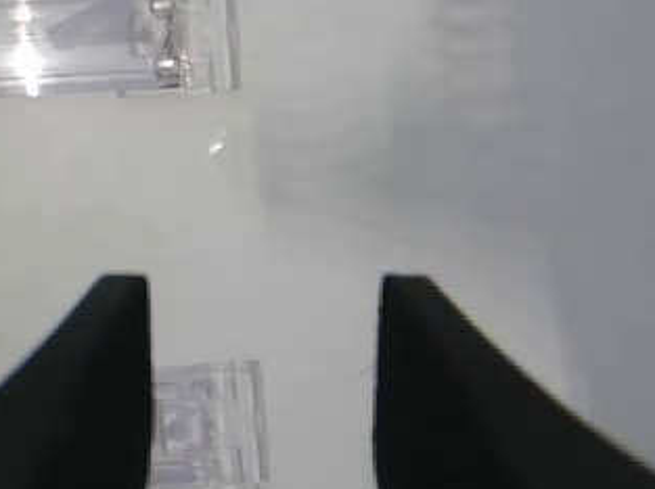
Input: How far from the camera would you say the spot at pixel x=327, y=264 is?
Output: 32.5 cm
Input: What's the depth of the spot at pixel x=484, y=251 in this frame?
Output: 32.6 cm
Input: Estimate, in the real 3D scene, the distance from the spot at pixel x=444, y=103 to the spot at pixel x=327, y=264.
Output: 6.2 cm
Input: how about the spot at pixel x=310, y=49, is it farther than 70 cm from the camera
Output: No
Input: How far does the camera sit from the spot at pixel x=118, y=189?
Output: 31.7 cm
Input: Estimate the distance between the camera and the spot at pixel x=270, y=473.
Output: 33.5 cm
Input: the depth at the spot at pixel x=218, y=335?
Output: 32.7 cm
